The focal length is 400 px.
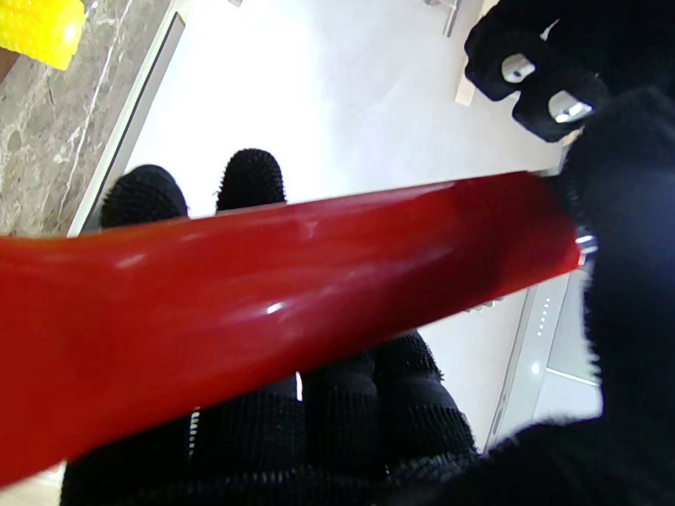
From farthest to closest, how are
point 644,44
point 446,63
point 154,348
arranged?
point 446,63 → point 644,44 → point 154,348

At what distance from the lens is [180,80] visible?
1.958 ft

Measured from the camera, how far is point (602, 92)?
0.504ft

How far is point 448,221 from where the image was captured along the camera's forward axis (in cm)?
8.5

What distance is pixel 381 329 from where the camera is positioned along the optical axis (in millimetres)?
81

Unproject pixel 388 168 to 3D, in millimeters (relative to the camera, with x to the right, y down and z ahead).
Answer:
(84, -141, 664)

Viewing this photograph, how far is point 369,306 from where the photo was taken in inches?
3.07

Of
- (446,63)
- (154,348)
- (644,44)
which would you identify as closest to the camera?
(154,348)

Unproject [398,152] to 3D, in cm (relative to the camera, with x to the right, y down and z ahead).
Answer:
(10.2, -16.8, 66.9)

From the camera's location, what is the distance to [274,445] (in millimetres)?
69

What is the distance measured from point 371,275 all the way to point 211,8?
68.4 cm

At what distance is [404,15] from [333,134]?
0.832 feet

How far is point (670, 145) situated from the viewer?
0.060m

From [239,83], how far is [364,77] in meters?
0.204

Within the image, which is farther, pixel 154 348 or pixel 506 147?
pixel 506 147

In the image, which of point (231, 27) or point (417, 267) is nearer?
point (417, 267)

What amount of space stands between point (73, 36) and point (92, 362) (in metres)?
0.288

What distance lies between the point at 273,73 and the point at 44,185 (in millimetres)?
373

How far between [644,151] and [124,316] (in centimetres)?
8.4

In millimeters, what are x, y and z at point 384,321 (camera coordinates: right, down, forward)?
(9, 14, 81)

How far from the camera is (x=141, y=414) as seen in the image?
64 mm

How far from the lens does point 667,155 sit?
0.196ft

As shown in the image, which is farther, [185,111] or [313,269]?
[185,111]
